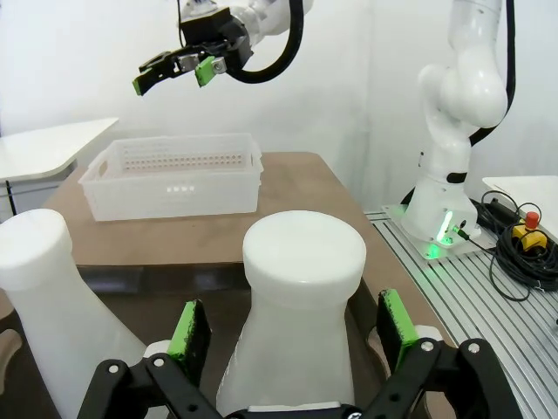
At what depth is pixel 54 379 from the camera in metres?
0.129

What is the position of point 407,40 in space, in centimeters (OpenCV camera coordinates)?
(66.2, -88.0, 136.5)

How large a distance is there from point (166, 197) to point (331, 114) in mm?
1240

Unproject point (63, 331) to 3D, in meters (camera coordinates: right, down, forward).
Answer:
(-0.105, 0.058, 0.122)

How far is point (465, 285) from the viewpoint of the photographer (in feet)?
1.934

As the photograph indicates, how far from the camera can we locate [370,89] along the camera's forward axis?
1.532m

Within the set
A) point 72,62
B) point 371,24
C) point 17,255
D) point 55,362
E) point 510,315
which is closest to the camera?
point 17,255

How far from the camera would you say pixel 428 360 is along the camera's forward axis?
8.5 centimetres

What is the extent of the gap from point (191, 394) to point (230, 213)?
41.5 centimetres

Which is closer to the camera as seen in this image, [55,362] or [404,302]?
[55,362]

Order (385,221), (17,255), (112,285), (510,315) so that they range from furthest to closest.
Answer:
(385,221)
(510,315)
(112,285)
(17,255)

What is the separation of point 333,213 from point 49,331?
45.8cm

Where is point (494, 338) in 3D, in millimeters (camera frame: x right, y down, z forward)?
(397, 230, 454)

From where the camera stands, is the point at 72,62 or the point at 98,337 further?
the point at 72,62

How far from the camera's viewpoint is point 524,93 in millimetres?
1356

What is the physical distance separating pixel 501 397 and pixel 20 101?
1.608 meters

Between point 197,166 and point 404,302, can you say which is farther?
point 197,166

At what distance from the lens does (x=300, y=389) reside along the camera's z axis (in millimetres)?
127

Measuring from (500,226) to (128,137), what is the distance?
56.20 inches

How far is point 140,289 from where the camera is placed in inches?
12.78

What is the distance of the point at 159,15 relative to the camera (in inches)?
41.50

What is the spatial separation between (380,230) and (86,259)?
2.151ft

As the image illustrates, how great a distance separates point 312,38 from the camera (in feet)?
4.278
